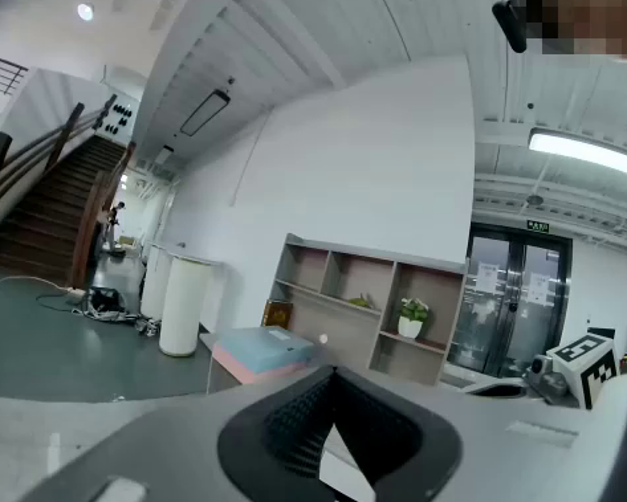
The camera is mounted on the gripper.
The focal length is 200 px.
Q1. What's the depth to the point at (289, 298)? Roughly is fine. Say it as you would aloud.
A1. one hundred fifteen centimetres

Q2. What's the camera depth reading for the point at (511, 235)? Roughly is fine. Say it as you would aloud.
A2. two hundred twenty-three centimetres

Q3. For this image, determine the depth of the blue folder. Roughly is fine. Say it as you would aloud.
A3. sixty-nine centimetres

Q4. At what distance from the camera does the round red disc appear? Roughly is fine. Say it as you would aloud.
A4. not visible

